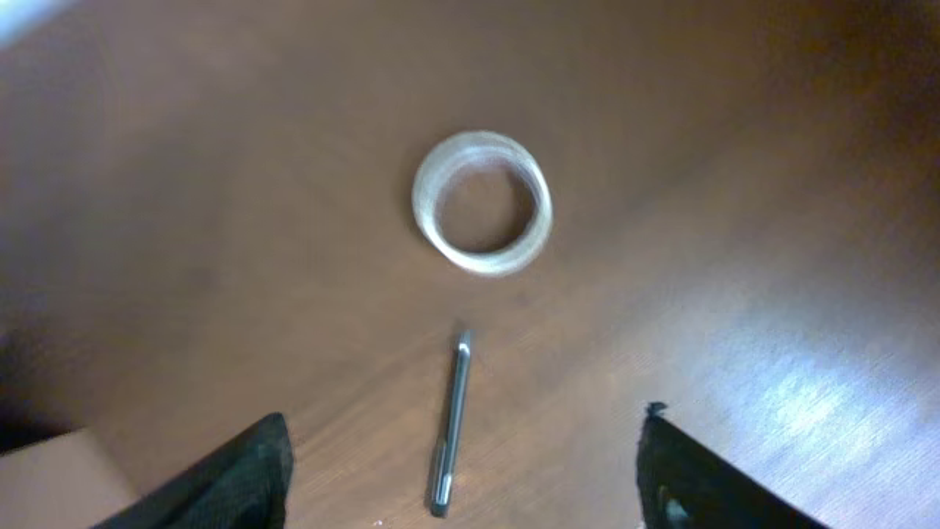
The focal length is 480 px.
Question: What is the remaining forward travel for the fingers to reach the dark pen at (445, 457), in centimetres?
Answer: The axial distance from the jaws to the dark pen at (445, 457) is 19.6 centimetres.

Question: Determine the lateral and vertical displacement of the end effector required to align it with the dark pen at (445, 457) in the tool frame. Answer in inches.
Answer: The in-plane displacement from the gripper axis to the dark pen at (445, 457) amounts to 0.7 inches left and 8.4 inches down.

